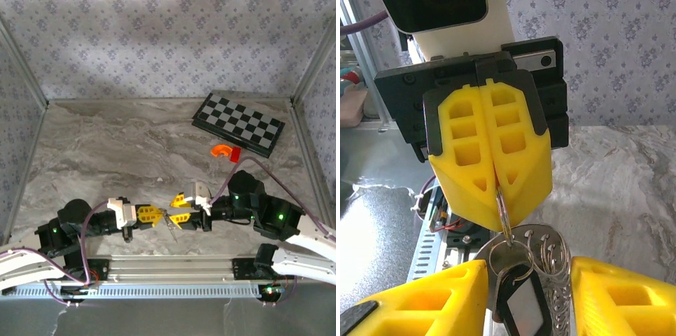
| the dark-headed key near <520, 304> distance from fingertips | 0.9 inches |
